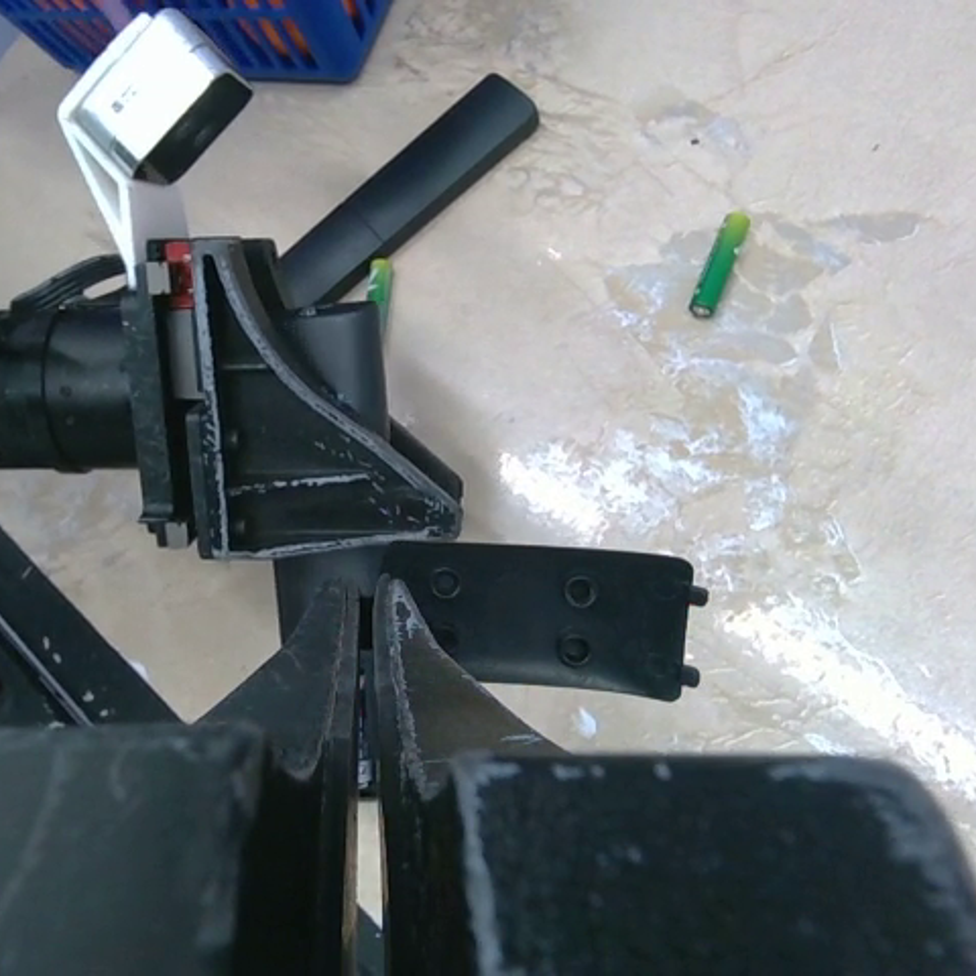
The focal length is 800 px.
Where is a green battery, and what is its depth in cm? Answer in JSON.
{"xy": [737, 222], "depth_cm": 31.7}
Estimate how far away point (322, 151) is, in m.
0.422
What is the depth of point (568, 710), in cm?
29.5
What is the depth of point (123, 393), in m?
0.246
